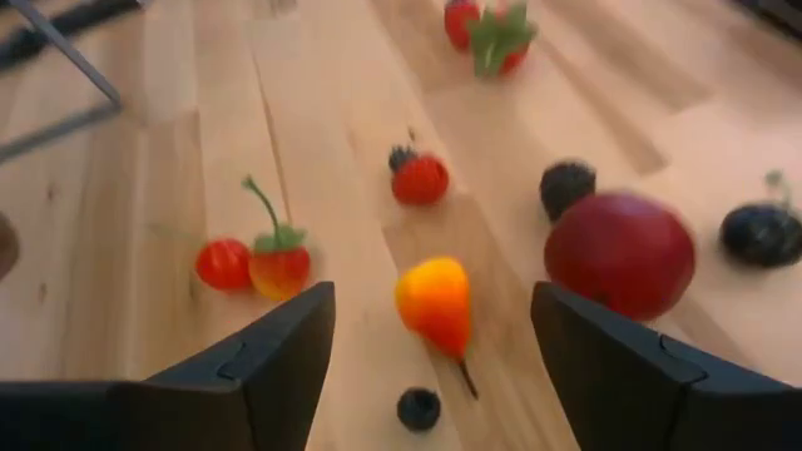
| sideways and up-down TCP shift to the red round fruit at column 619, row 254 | 58 mm to the right; 4 mm up |
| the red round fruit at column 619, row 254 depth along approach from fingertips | 20 mm |
